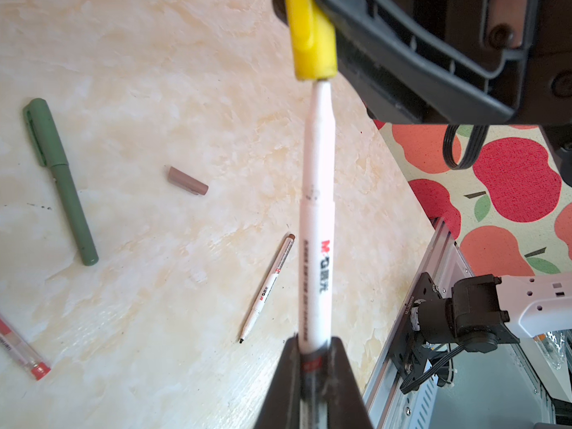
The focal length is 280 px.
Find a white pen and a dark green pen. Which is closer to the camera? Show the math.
White pen: pixel (264, 292), depth ≈ 31.0 cm
Dark green pen: pixel (46, 142), depth ≈ 22.5 cm
Depths: 22.5 < 31.0
Answer: dark green pen
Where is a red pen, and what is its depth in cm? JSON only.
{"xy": [13, 344], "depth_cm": 18.2}
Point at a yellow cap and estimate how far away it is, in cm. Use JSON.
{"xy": [311, 27], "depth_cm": 7.0}
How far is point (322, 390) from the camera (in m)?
0.081
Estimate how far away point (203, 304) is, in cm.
26.9
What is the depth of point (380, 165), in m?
0.604
